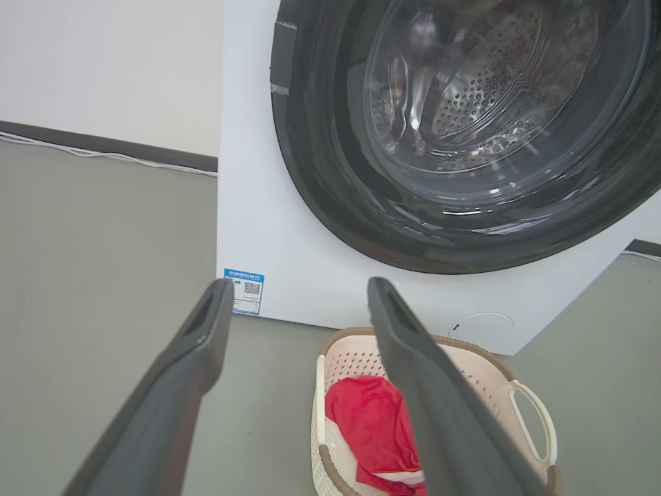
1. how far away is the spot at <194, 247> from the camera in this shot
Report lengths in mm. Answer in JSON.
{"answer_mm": 774}
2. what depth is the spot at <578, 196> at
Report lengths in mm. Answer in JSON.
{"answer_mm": 452}
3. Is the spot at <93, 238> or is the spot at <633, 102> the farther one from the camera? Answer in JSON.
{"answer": "spot at <93, 238>"}
